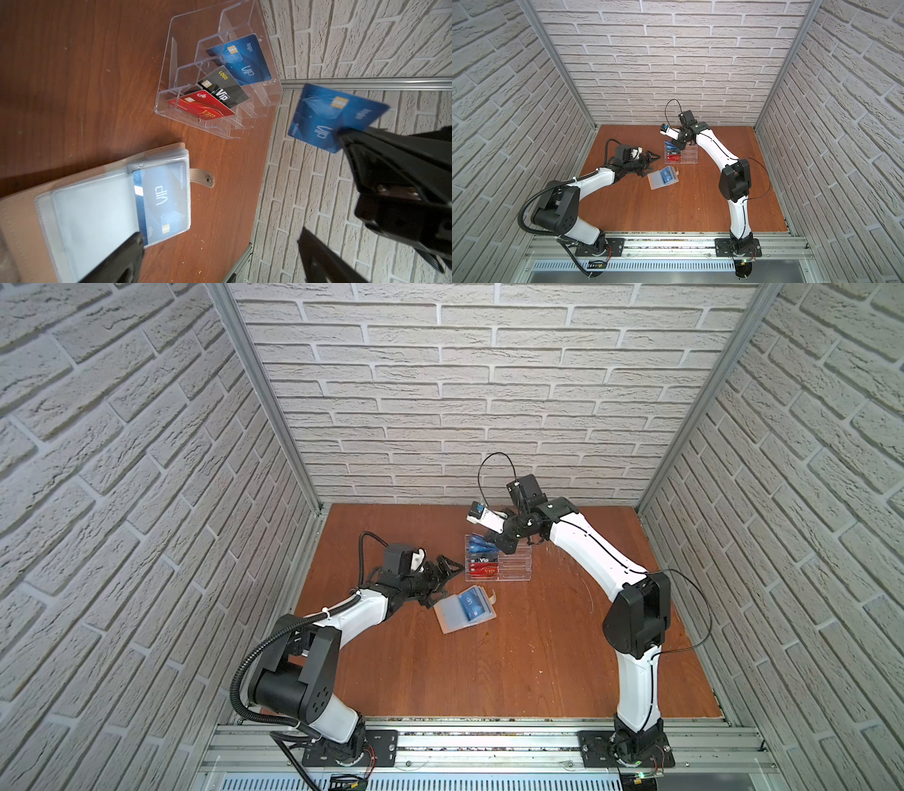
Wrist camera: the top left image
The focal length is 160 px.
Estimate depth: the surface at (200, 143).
26.7 centimeters.
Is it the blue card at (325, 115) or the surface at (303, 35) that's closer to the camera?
The blue card at (325, 115).
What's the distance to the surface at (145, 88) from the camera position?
16.7 centimeters.
